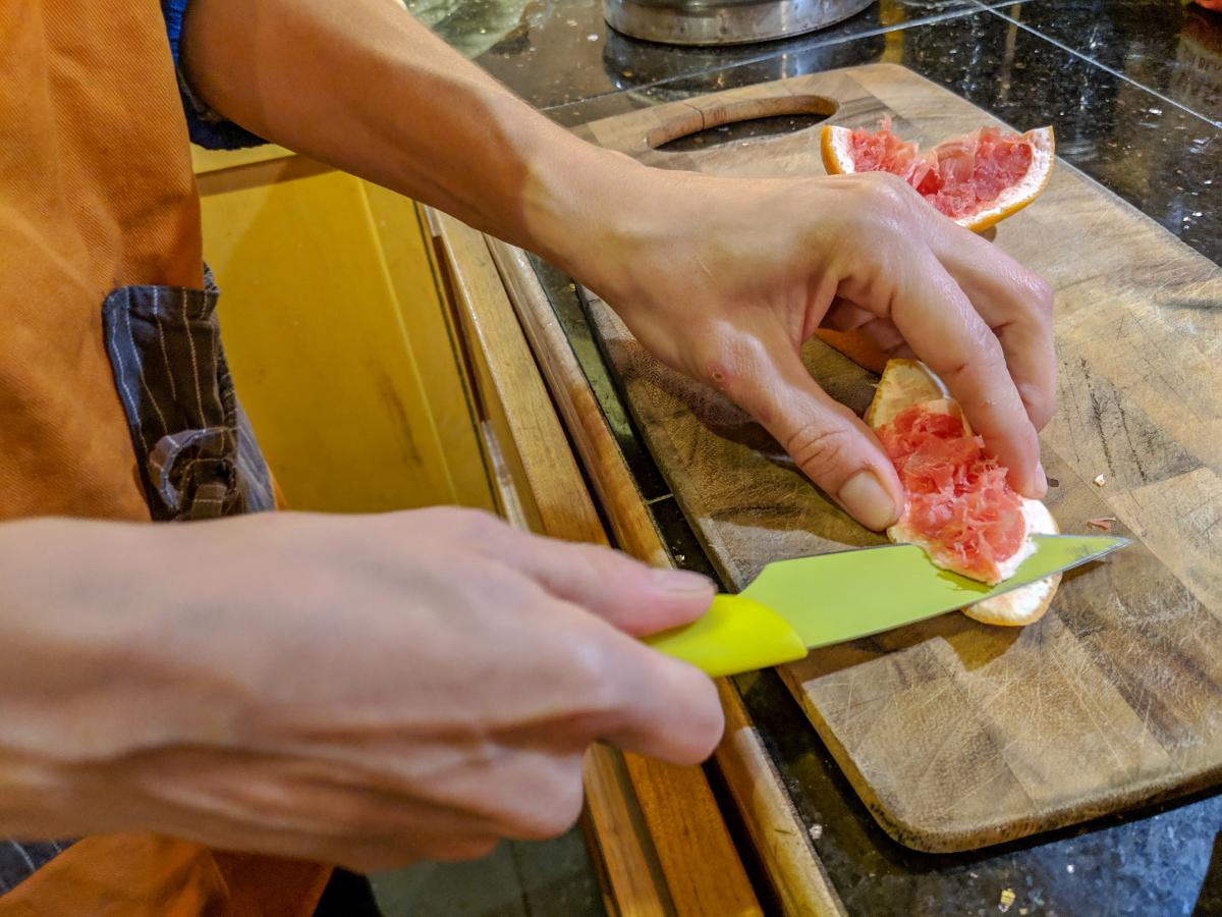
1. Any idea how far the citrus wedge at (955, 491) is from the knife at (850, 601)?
They're about 62 millimetres apart.
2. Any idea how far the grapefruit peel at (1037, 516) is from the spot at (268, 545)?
They're about 242 millimetres apart.
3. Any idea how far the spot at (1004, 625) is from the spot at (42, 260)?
They're about 292 millimetres apart.
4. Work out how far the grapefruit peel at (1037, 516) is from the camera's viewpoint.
Roughly 341 millimetres.
